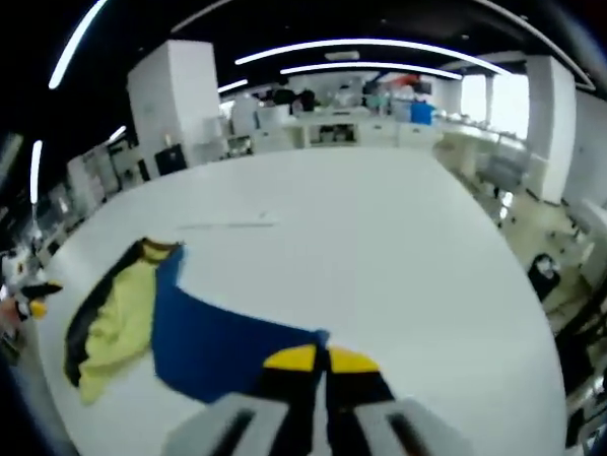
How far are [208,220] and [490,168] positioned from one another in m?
2.52

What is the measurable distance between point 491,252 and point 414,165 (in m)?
0.45

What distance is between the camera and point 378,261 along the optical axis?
0.28 m

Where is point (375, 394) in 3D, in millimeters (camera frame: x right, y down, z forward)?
(25, 60, 56)

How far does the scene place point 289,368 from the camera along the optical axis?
0.08 metres

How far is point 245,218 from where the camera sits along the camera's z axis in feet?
1.46

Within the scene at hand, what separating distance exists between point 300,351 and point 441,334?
0.18 m

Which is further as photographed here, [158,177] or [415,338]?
[158,177]

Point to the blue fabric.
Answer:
(212,340)

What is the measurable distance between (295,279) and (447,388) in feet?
0.75

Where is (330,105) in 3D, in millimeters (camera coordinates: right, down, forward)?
(678, -3422, 5151)

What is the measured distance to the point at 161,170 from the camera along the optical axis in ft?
7.58

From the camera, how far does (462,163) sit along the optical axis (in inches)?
84.62

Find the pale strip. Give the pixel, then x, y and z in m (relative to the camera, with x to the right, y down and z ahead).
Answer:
[227, 225], at (-0.162, -0.006, 0.436)

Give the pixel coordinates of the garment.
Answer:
(111, 325)

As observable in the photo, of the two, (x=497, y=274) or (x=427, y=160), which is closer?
(x=497, y=274)

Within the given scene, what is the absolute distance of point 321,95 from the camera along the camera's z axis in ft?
17.43

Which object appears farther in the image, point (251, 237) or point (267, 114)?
point (267, 114)

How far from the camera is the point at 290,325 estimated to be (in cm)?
22.0

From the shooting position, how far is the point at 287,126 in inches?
85.26
